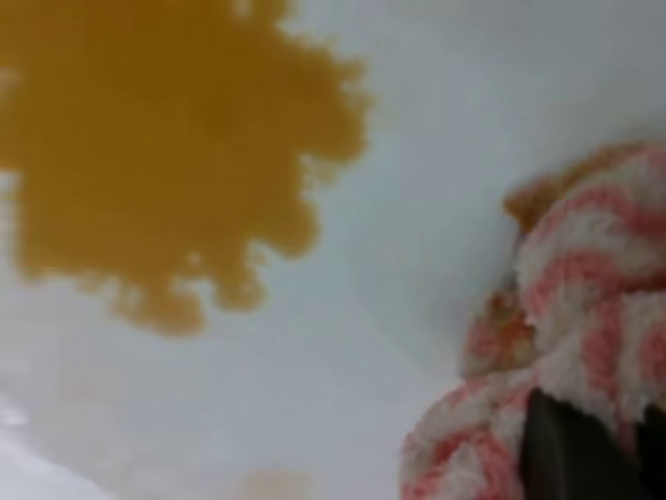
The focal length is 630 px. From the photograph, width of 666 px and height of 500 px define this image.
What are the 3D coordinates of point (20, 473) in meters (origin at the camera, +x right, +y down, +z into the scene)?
(-0.090, 0.061, 0.191)

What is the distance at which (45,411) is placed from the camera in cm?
18.8

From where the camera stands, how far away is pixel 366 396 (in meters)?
0.177

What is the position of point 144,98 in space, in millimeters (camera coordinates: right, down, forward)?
(-48, -46, 172)

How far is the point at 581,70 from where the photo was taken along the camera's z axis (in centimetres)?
16.0

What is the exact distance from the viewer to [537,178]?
16.4cm

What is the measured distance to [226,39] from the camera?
0.168 meters

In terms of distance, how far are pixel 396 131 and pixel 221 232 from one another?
0.055 meters

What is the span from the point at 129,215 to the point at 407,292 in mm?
80

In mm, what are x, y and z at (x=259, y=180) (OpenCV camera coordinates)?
(-17, -24, 172)

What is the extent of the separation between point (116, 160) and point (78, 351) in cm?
5.6

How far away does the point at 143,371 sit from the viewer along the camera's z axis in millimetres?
183

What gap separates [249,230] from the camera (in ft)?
0.572

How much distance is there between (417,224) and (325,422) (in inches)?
2.41

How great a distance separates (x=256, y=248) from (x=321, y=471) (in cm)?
6.6

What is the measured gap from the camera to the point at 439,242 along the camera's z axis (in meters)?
0.169

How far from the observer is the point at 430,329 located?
6.79 inches

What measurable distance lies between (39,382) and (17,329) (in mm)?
17
